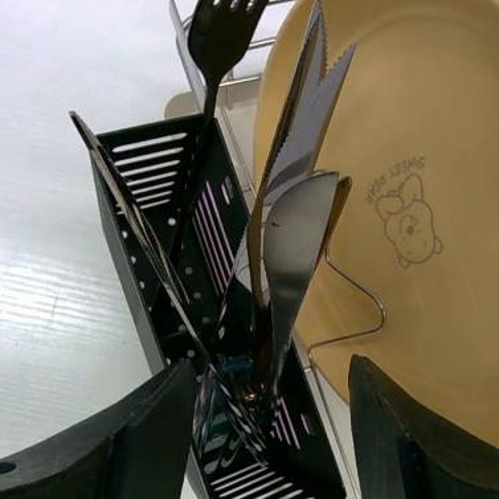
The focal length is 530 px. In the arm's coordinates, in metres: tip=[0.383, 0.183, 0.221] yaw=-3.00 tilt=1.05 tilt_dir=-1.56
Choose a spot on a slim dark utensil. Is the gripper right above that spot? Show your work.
Slim dark utensil: pixel (226, 19)
Going straight down, the gripper lands at: (246, 374)
Error right in the picture ≈ -0.014 m
Error up in the picture ≈ 0.114 m
Picture right, in the arm's axes = (cos(yaw), sin(yaw)) = (cos(-3.00), sin(-3.00)) = (-0.990, -0.141)
Picture up, in the arm's axes = (-sin(yaw), cos(yaw)) = (0.141, -0.990)
Move = error right × picture right + error up × picture up = -0.014 × (-0.990, -0.141) + 0.114 × (0.141, -0.990) = (0.030, -0.111) m
Goal = tip + move = (0.383, 0.183) + (0.030, -0.111) = (0.413, 0.072) m
Distance to move = √(0.030² + (-0.111)²) = 0.115 m
Lined up (within 0.02 m)? 0.115 ≥ 0.02, so no
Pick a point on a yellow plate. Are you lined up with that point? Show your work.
Yellow plate: pixel (477, 228)
Going straight down, the gripper lands at: (246, 374)
Error right in the picture ≈ 0.083 m
Error up in the picture ≈ 0.053 m
Picture right, in the arm's axes = (cos(yaw), sin(yaw)) = (cos(-3.00), sin(-3.00)) = (-0.990, -0.141)
Picture up, in the arm's axes = (-sin(yaw), cos(yaw)) = (0.141, -0.990)
Move = error right × picture right + error up × picture up = 0.083 × (-0.990, -0.141) + 0.053 × (0.141, -0.990) = (-0.075, -0.064) m
Goal = tip + move = (0.383, 0.183) + (-0.075, -0.064) = (0.308, 0.119) m
Distance to move = √((-0.075)² + (-0.064)²) = 0.099 m
Lined up (within 0.02 m)? 0.099 ≥ 0.02, so no
